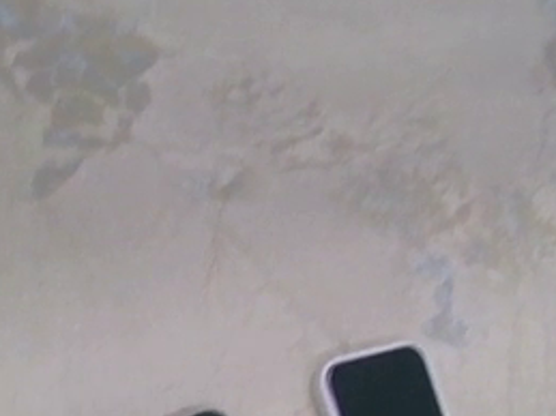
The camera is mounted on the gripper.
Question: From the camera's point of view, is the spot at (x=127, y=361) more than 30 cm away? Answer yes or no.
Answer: yes

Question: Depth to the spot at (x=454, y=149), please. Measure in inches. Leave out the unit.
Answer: 23.4

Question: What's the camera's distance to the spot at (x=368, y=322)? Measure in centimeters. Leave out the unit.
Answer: 51.7

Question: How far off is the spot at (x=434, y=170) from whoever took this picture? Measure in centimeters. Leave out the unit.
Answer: 58.2

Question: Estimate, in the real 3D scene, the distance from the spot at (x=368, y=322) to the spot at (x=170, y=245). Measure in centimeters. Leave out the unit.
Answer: 12.4

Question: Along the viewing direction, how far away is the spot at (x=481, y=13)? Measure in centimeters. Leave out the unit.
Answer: 65.3

